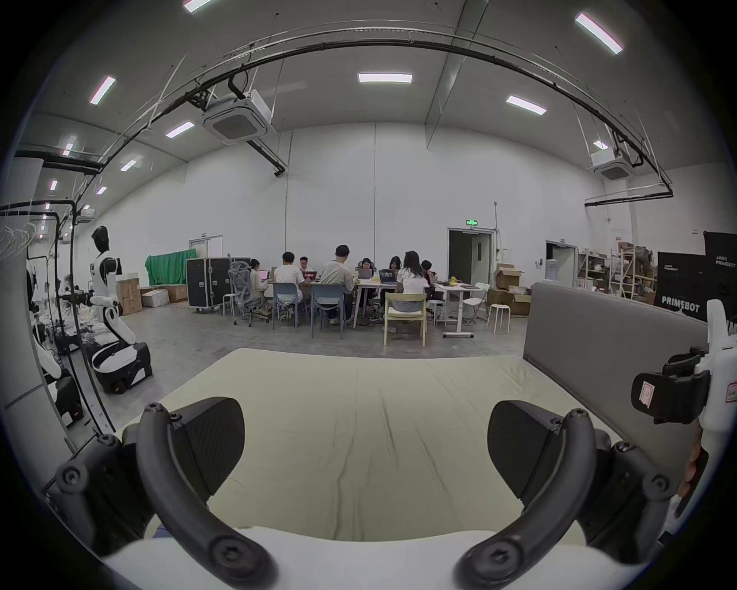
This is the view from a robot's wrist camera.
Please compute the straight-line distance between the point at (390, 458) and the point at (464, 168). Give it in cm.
712.0
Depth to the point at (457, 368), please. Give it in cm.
117.6
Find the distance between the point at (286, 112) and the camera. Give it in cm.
440.0
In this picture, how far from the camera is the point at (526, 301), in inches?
175.6
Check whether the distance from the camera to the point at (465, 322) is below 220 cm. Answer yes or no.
no
